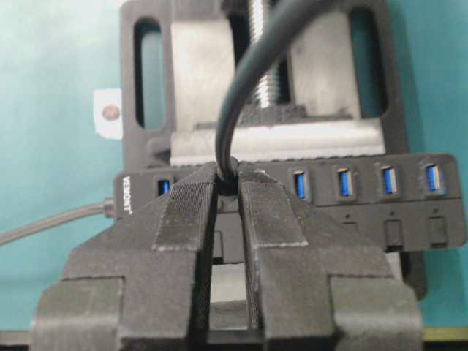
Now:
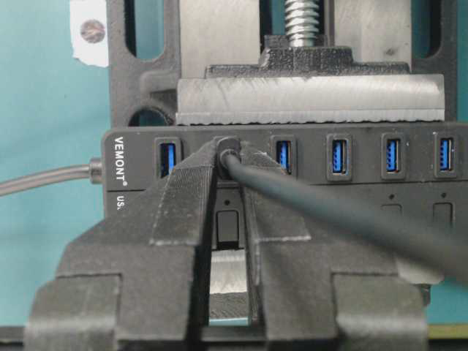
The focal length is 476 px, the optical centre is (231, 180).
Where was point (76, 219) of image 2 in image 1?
hidden
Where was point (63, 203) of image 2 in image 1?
hidden
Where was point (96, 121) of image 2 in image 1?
hidden
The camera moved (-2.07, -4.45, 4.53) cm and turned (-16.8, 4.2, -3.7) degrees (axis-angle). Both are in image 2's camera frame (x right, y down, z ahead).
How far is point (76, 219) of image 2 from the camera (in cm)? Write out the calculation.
Same point in image 1: hidden, so can't triangulate
Depth ≈ 21.9 cm
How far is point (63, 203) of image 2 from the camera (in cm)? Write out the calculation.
Same point in image 1: hidden, so can't triangulate
Depth ≈ 21.7 cm
